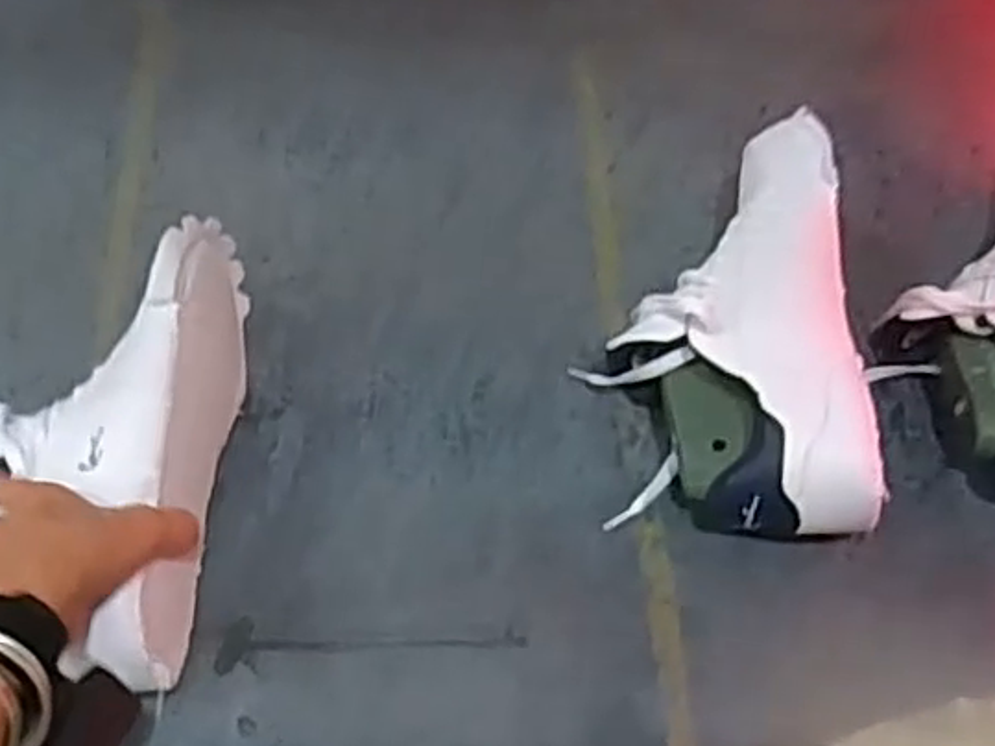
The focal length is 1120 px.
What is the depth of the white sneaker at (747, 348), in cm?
65.9
